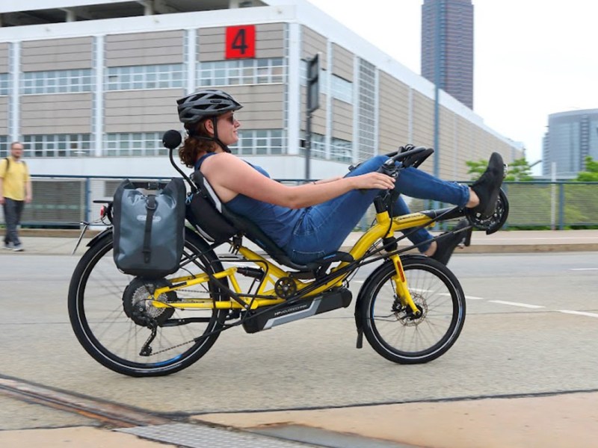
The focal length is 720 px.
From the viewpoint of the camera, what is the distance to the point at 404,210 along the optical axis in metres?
4.30

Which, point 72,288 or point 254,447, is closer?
point 254,447

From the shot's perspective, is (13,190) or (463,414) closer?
(463,414)

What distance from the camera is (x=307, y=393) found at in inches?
142

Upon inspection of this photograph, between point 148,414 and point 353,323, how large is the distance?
2.57 meters

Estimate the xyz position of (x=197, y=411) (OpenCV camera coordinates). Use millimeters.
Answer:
(-462, 857, 3305)

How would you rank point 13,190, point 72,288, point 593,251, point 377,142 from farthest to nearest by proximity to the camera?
1. point 377,142
2. point 593,251
3. point 13,190
4. point 72,288

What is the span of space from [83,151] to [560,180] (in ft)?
140

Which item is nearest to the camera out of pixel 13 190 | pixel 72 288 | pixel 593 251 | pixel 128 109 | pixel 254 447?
pixel 254 447

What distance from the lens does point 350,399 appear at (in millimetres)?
3508

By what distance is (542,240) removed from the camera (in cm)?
1573

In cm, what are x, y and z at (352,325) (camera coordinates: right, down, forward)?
(41, 78, 555)

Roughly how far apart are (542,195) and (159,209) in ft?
54.1

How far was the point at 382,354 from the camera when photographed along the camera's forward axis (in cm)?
419

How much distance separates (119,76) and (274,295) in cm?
5229

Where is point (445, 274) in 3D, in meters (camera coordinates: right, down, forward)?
(0.86, 0.30, 4.27)

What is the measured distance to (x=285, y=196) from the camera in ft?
12.4

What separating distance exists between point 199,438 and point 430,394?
1243mm

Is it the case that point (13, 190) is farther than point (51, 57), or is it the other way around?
point (51, 57)

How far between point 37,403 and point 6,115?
191 feet

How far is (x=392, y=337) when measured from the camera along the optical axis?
4.23 metres

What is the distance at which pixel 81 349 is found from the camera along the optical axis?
4555 millimetres

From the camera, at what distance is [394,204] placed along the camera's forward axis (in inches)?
167
